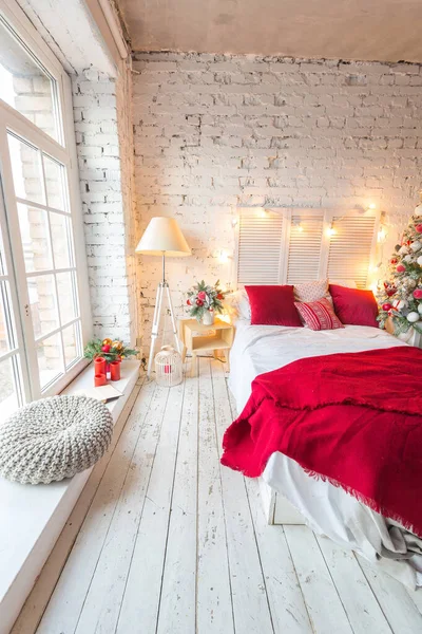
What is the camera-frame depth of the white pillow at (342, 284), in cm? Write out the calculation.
Edges: (329, 280), (356, 285)
Physical size across the line of sight ≈ 29.7 cm
Apparent size = √((356 - 329)² + (285 - 280)²) = 27 px
Focal length ≈ 270 px
Distance = focal length · physical size / apparent size = 270 · 29.7 / 27 = 297.0 cm
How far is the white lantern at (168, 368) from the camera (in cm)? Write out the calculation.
Edges: (168, 345), (168, 387)
Physical size across the line of sight ≈ 37.7 cm
Apparent size = 387 - 345 = 42 px
Distance = focal length · physical size / apparent size = 270 · 37.7 / 42 = 242.4 cm
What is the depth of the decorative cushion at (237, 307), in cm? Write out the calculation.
Edges: (242, 287), (242, 321)
Physical size across the line of sight ≈ 35.1 cm
Apparent size = 321 - 287 = 34 px
Distance = focal length · physical size / apparent size = 270 · 35.1 / 34 = 278.7 cm
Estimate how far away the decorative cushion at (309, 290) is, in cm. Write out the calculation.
Edges: (294, 293), (328, 288)
Physical size across the line of sight ≈ 34.5 cm
Apparent size = √((328 - 294)² + (293 - 288)²) = 34 px
Distance = focal length · physical size / apparent size = 270 · 34.5 / 34 = 274.0 cm
